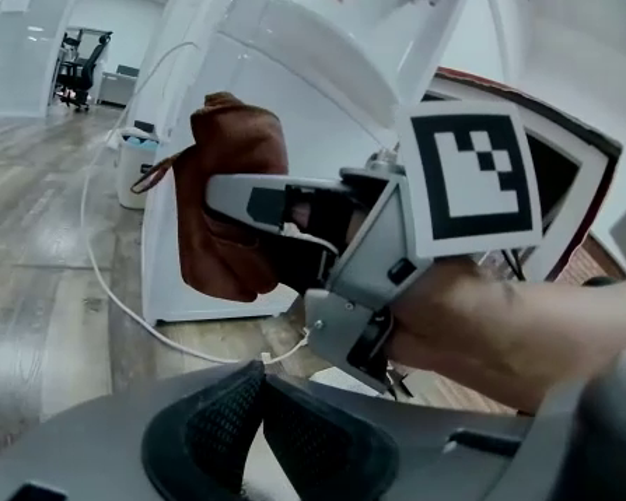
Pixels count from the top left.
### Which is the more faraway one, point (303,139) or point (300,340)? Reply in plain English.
The farther one is point (300,340).

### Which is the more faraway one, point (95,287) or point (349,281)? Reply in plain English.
The farther one is point (95,287).

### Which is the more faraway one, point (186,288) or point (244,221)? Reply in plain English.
The farther one is point (186,288).

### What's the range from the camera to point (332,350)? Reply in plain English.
Point (332,350) sits about 133 millimetres away.

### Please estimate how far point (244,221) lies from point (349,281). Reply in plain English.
76 millimetres or so.

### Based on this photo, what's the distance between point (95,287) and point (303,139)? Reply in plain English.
Around 412 millimetres, point to point.

